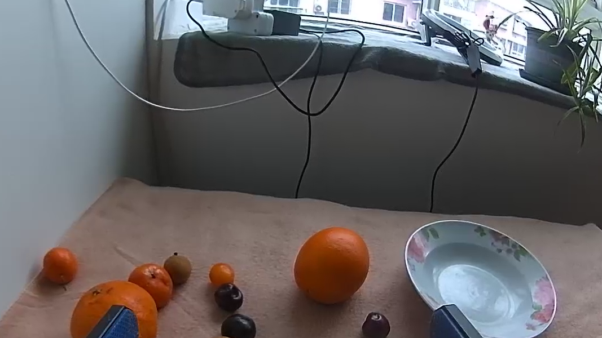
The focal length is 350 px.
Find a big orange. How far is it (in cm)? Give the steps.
Pixel: (333, 261)
Opposite edges: (304, 292), (360, 236)
Size in pixels = √((360 − 304)² + (292 − 236)²) = 79 px
Physical size ≈ 6.9 cm
Distance from the camera = focal length × physical size / size in pixels = 350 × 6.9 / 79 = 30.6 cm
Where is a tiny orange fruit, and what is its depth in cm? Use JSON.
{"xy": [151, 276], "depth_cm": 28.5}
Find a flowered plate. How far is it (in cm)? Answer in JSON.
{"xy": [471, 266], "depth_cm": 35.1}
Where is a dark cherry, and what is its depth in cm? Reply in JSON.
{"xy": [239, 327], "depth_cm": 26.5}
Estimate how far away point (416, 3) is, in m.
1.093
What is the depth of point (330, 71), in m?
0.497
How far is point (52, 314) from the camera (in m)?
0.261
